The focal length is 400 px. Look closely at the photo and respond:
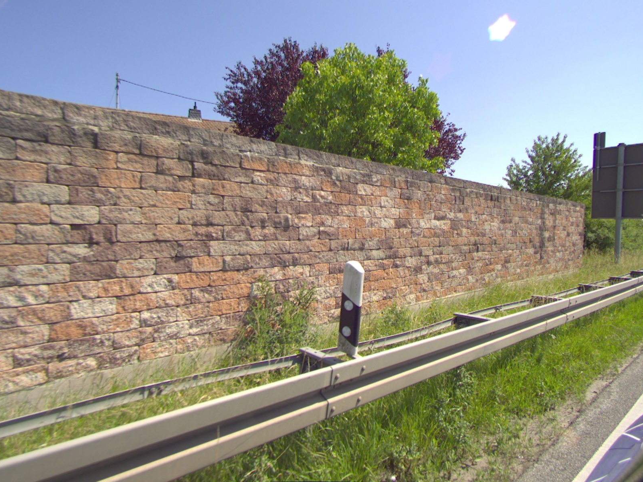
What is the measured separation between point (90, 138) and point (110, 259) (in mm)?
989

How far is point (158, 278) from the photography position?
370cm

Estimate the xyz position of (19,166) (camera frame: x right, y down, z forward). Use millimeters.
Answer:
(-2254, -533, 2933)

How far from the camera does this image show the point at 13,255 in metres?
2.94

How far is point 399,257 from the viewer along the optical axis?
20.9ft

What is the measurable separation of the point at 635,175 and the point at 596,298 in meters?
13.9

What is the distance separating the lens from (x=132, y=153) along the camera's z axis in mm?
3479

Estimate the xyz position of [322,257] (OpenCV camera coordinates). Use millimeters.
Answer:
(7, 205, 5168)

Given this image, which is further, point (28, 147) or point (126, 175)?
point (126, 175)

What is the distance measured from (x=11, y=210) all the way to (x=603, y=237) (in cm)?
2831

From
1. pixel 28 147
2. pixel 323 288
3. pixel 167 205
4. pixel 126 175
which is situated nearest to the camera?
pixel 28 147

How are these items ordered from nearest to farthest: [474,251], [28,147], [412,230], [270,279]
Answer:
[28,147], [270,279], [412,230], [474,251]

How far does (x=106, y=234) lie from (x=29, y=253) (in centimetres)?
55

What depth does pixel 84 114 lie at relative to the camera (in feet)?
10.5

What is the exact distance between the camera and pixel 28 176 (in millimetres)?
2957

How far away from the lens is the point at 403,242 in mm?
6414

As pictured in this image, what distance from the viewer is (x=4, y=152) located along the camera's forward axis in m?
2.86

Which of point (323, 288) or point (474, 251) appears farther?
point (474, 251)

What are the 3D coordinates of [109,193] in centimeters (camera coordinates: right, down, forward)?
(-181, -40, 337)

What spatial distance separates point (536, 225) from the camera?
34.5 feet

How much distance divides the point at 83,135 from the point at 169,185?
0.79 metres

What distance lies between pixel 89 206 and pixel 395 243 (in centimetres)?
431

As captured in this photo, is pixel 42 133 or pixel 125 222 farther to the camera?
pixel 125 222
